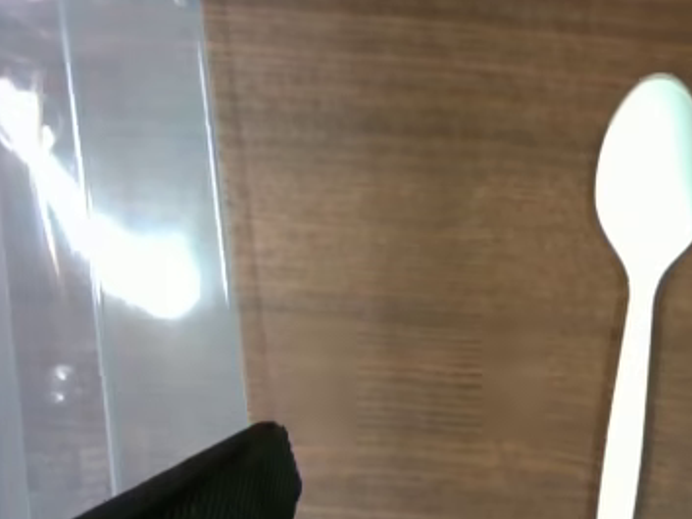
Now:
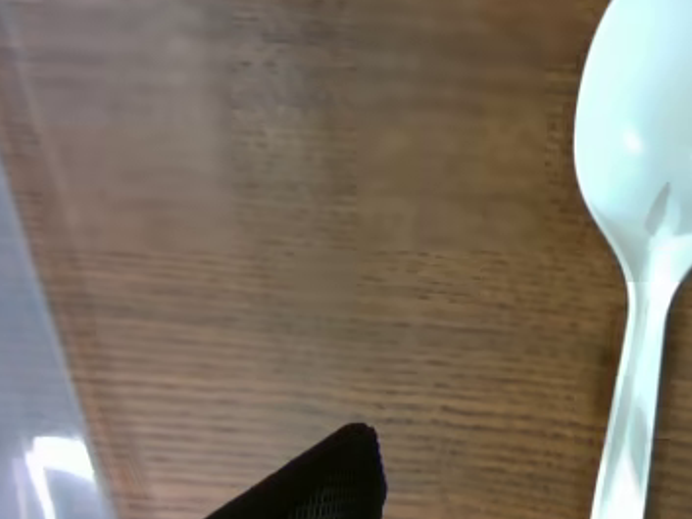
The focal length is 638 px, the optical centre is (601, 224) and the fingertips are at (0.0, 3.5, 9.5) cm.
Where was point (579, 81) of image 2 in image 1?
[596, 158]
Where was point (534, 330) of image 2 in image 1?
[566, 317]
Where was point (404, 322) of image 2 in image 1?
[480, 313]
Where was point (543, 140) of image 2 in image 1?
[575, 192]
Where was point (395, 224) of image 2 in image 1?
[480, 246]
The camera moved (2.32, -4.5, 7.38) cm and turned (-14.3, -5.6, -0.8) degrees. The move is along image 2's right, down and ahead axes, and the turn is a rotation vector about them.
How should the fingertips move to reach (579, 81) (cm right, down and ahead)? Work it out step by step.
Match in image 1: (596, 158)
Lens distortion: small
With the camera's turn undone = (596, 158) rotated by (14.3, 5.6, 0.8) degrees = (663, -11)
Disparity in y = -11 − 81 = -92 px
Pixels from centre = -11 − 224 = -235 px
Depth = (focal length × move down − pixels from centre × move ahead) / disparity = (638 × (-4.5) − (-235) × 7.38) / (-92) = (-2871 − (-1734.3)) / (-92) = -1136.7 / (-92) = 12.4 cm
Right of the camera = (x − centre x) × depth / focal length = (579 − 601) × 12.4 / 638 = -0.4 cm
Down from the camera = (y − centre y) × depth / focal length = (81 − 224) × 12.4 / 638 = -2.8 cm
Offset = (right, down, depth) − fingertips = (-0.4, -2.8, 12.4) − (0.0, 3.5, 9.5) = (-0.4, -6.3, 2.9) cm
Would closing now pinch that exact spot? no
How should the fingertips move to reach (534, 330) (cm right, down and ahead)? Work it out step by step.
Match in image 1: (566, 317)
Lens distortion: small
With the camera's turn undone = (566, 317) rotated by (14.3, 5.6, 0.8) degrees = (629, 157)
Disparity in y = 157 − 330 = -173 px
Pixels from centre = 157 − 224 = -67 px
Depth = (focal length × move down − pixels from centre × move ahead) / disparity = (638 × (-4.5) − (-67) × 7.38) / (-173) = (-2871 − (-494.46)) / (-173) = -2376.54 / (-173) = 13.7 cm
Right of the camera = (x − centre x) × depth / focal length = (534 − 601) × 13.7 / 638 = -1.4 cm
Down from the camera = (y − centre y) × depth / focal length = (330 − 224) × 13.7 / 638 = 2.3 cm
Offset = (right, down, depth) − fingertips = (-1.4, 2.3, 13.7) − (0.0, 3.5, 9.5) = (-1.4, -1.2, 4.2) cm
Would closing now pinch that exact spot? no
